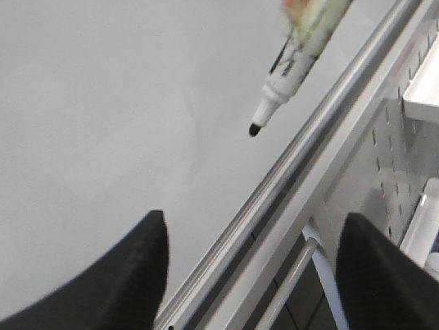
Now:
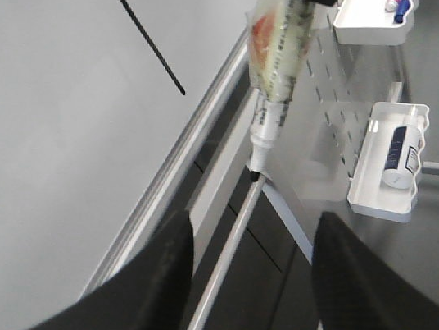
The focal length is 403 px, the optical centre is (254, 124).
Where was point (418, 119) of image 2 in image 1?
out of view
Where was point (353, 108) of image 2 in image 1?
[407, 181]
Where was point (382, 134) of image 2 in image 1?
[433, 212]
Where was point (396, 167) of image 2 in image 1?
out of view
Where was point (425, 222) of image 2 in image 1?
out of view
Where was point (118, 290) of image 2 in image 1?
on the gripper
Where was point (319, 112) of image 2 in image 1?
[376, 180]
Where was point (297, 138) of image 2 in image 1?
[351, 205]
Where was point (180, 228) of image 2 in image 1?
on the gripper
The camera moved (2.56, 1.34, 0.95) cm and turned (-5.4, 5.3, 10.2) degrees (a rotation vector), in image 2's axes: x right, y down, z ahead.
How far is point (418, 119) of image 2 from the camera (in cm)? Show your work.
In image 1: out of view, so can't triangulate
Depth ≈ 63.2 cm
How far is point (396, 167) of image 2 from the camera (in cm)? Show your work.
In image 1: out of view, so can't triangulate
Depth ≈ 56.7 cm
